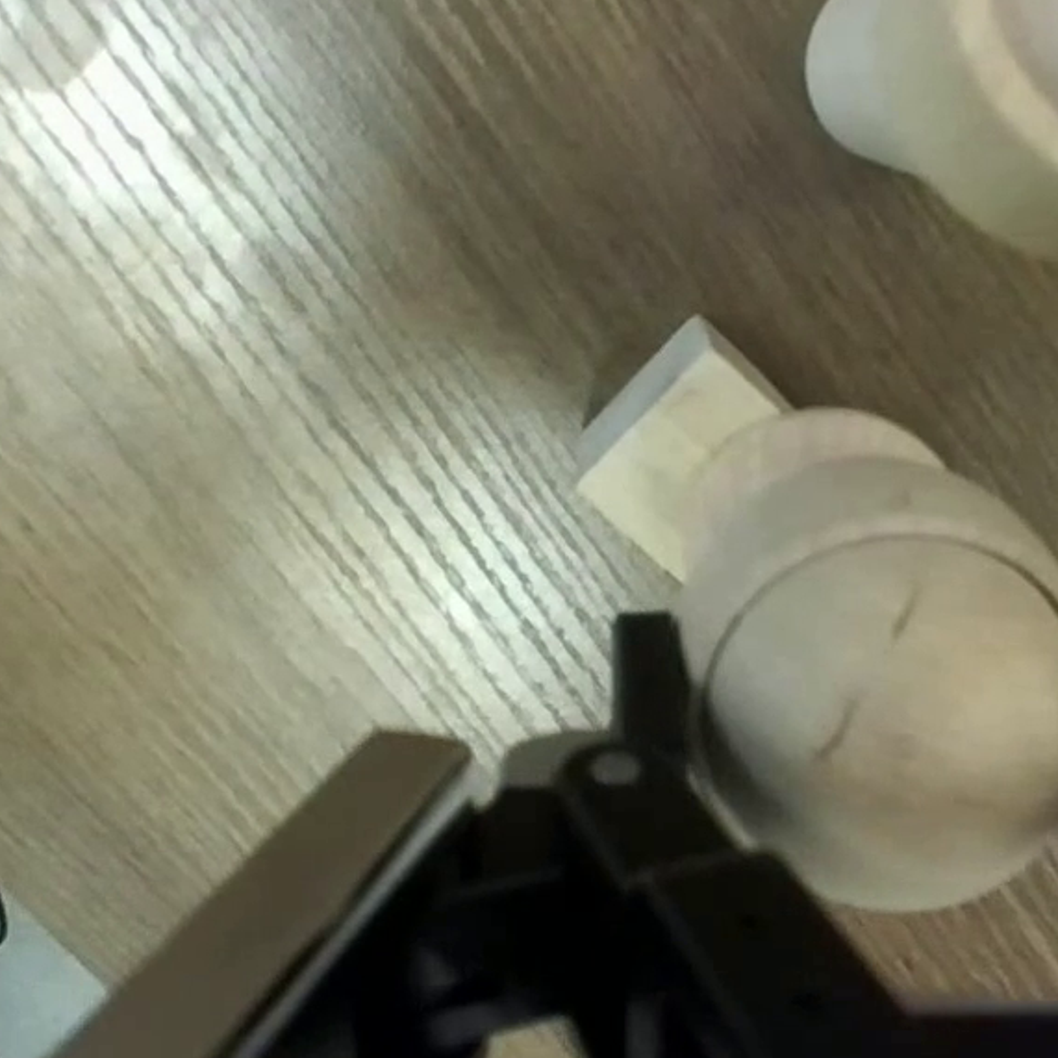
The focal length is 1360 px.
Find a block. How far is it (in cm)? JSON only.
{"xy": [675, 449], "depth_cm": 20.4}
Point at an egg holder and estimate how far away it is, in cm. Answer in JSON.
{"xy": [905, 708], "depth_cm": 14.3}
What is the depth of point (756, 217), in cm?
21.9
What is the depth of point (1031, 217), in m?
0.121
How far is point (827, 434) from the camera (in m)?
0.189
